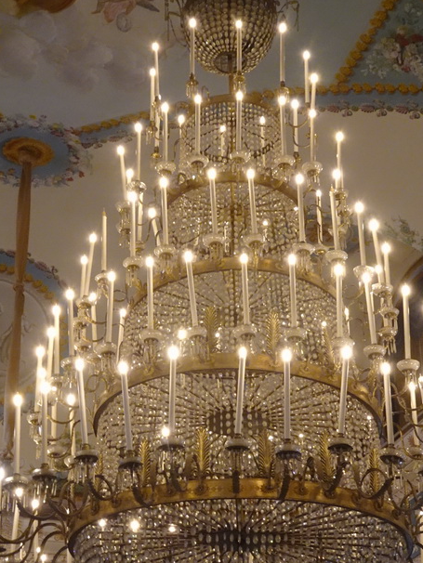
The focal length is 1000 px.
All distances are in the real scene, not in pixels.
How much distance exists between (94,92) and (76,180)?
1.16 m

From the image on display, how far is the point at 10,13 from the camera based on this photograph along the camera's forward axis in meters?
7.14

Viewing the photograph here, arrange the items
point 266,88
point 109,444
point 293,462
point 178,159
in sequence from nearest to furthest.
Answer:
point 293,462 < point 109,444 < point 178,159 < point 266,88

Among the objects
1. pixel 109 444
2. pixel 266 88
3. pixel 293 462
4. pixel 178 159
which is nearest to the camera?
pixel 293 462

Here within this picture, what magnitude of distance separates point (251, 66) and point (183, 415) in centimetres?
235

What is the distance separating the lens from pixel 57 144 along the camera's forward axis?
8.38m

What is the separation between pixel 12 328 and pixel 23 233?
96 centimetres

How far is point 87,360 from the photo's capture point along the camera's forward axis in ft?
13.0

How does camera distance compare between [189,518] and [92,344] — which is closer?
[189,518]

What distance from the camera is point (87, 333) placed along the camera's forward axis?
4.52 meters

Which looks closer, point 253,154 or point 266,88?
point 253,154

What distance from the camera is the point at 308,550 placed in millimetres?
3288

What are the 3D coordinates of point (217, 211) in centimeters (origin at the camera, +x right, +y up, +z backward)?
(2, 29, -418)

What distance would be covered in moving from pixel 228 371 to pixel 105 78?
4.48m

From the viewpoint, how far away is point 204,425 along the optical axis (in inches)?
147

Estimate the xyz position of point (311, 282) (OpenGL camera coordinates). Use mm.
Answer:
(411, -6, -4087)

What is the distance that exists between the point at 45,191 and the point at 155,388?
5463mm

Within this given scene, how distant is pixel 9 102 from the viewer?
790 cm

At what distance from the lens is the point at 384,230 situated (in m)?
8.51

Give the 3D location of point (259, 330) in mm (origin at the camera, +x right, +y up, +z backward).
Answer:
(198, -200, -4070)

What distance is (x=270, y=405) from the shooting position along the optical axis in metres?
3.78

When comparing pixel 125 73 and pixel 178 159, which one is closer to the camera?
pixel 178 159

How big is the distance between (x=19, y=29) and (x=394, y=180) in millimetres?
3137
